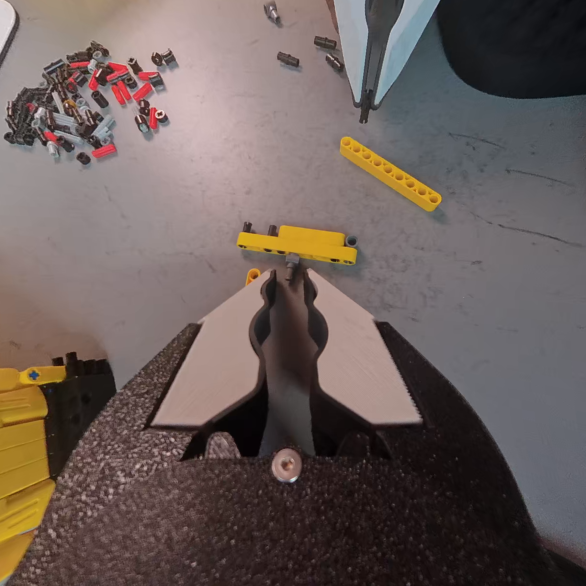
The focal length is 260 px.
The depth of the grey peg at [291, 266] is 15.2 centimetres.
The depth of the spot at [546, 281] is 14.1 centimetres.
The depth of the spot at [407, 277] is 14.9 centimetres.
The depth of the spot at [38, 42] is 22.8 centimetres.
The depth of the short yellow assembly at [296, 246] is 15.2 centimetres.
